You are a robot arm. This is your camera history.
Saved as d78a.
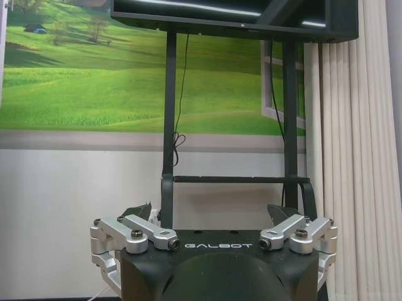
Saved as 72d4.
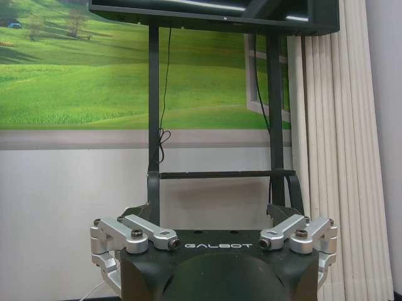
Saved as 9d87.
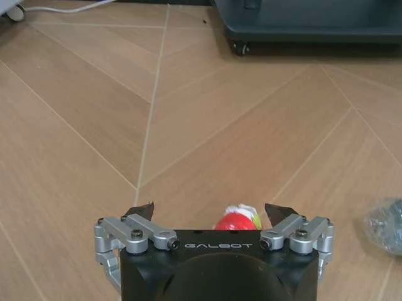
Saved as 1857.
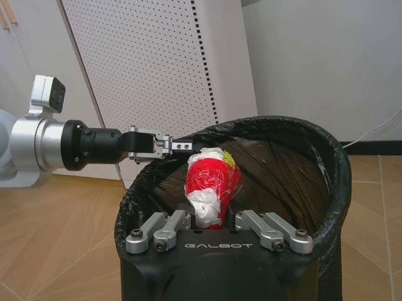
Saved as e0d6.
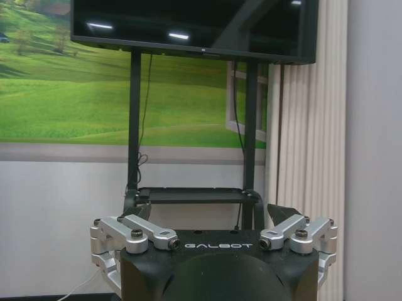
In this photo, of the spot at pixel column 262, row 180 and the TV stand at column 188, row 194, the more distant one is the spot at pixel column 262, row 180.
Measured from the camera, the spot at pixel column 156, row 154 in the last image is 117.6cm away.
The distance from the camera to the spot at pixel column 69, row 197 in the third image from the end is 31.6cm.
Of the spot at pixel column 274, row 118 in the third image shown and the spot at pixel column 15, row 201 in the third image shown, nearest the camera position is the spot at pixel column 15, row 201 in the third image shown.
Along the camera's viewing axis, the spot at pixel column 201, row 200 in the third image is 32.2cm out.
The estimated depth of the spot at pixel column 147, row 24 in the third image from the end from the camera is 74.6cm.
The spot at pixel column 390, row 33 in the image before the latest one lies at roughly 81.5cm from the camera.
